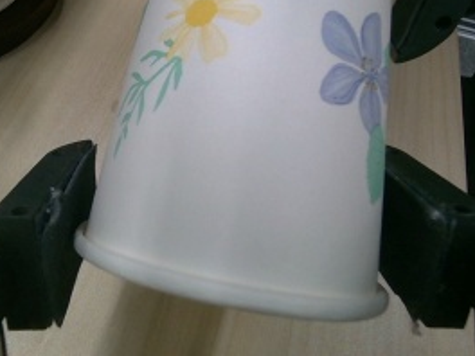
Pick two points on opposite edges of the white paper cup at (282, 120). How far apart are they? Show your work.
Actual size ≈ 4.3 cm
Edge pixels: (118, 118), (384, 122)
Size in pixels = sqrt((384 - 118)^2 + (122 - 118)^2) = 266 px
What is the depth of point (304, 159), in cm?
5.5
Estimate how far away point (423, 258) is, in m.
0.066
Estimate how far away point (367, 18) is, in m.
0.062
